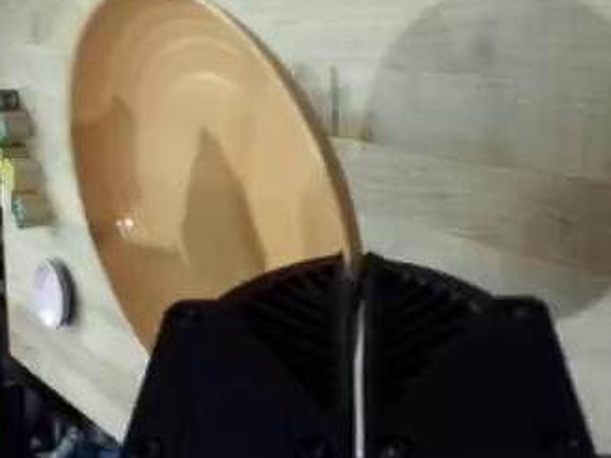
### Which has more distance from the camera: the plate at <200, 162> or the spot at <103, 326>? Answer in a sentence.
Of the two, the spot at <103, 326> and the plate at <200, 162>, the farther is the spot at <103, 326>.

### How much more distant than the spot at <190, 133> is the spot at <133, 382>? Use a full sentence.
The depth of the spot at <133, 382> minus the depth of the spot at <190, 133> comes out to 459 millimetres.

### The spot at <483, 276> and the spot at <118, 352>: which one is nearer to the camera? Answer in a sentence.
Comparing how far the spot at <483, 276> and the spot at <118, 352> are from the camera, the nearer is the spot at <483, 276>.

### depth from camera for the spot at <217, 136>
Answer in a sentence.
In this image, the depth of the spot at <217, 136> is roughly 234 millimetres.

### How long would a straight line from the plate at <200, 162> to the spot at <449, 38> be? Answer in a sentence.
The actual distance between the plate at <200, 162> and the spot at <449, 38> is close to 196 millimetres.

